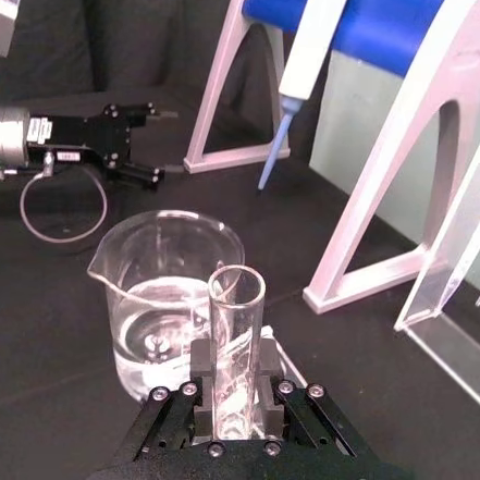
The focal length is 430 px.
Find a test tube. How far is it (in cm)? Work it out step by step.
Pixel: (231, 328)
Edge pixels: (212, 352), (258, 352)
Span in pixels = 258 - 212 = 46 px
True span ~ 1.5 cm
Distance from the camera = focal length * true span / span in pixels = 430 * 1.5 / 46 = 14.0 cm
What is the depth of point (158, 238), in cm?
31.7
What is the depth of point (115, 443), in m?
0.294
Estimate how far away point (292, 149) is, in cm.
97.7
